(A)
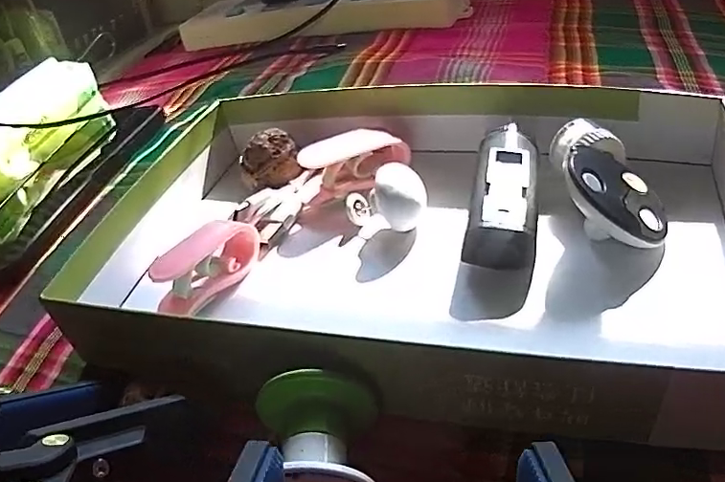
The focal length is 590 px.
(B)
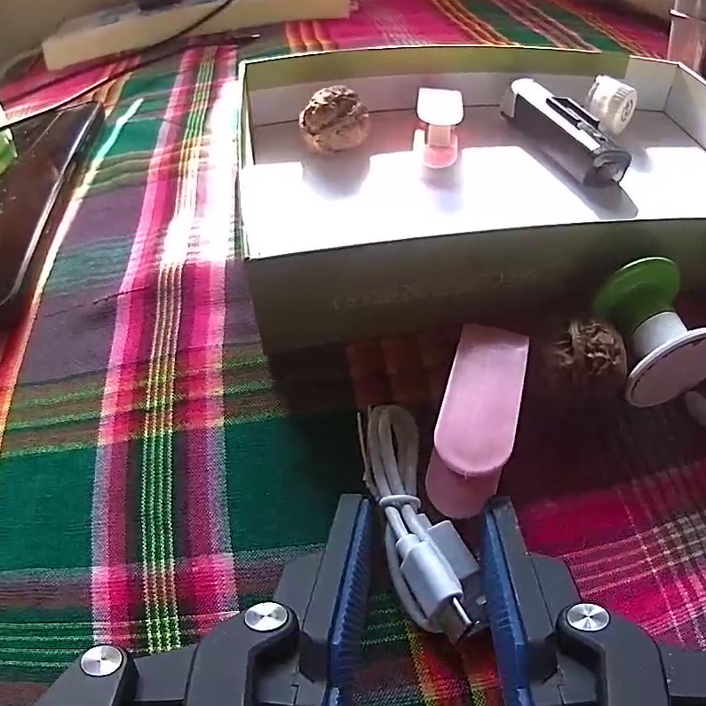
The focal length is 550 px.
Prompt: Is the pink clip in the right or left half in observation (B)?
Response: right

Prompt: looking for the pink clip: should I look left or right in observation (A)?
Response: left

